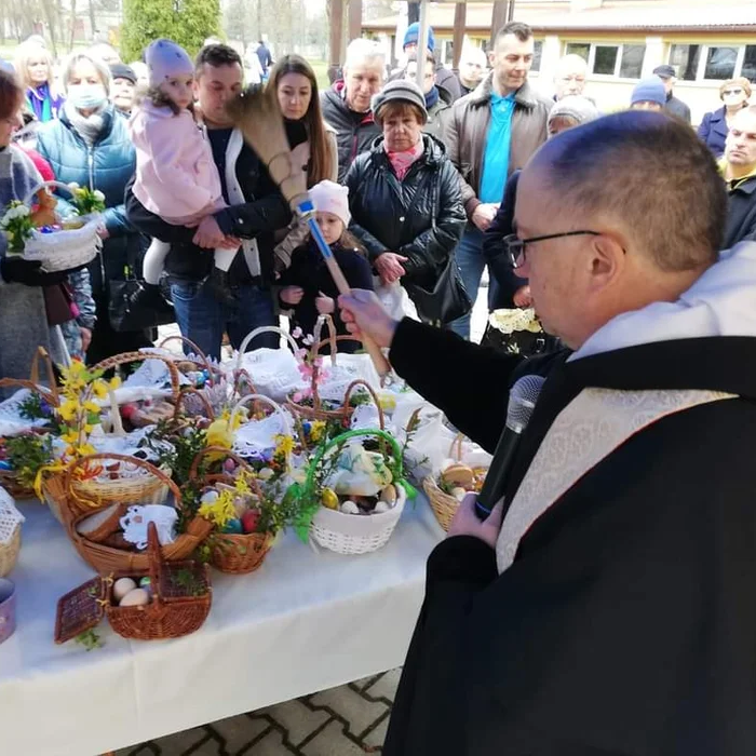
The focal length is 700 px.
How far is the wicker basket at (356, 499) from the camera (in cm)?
183.2
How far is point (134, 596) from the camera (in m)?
1.515
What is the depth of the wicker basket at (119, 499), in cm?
162.4
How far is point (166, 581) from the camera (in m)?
1.538
